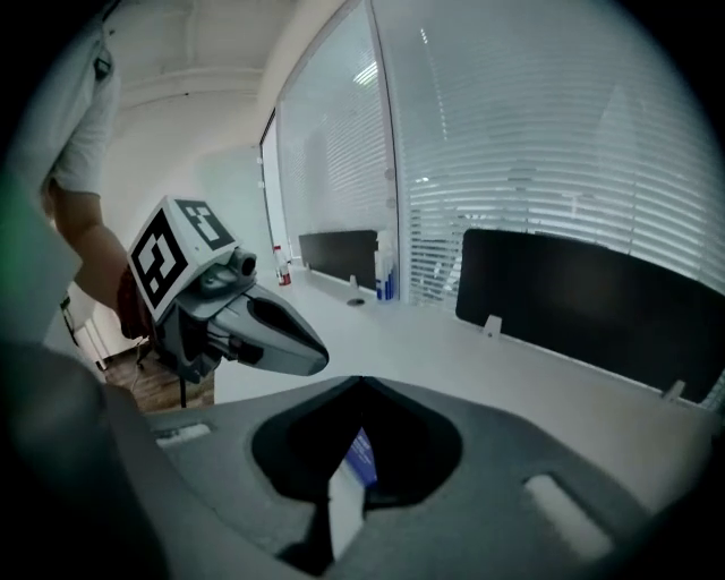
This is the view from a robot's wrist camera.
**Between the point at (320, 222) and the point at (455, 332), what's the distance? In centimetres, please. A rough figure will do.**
84 centimetres

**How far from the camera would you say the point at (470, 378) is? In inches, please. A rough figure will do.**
10 inches

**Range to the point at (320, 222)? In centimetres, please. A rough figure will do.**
90 centimetres

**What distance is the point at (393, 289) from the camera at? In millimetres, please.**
595 millimetres

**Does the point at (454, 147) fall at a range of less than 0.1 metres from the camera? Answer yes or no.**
No

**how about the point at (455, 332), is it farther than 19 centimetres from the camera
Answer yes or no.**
Yes

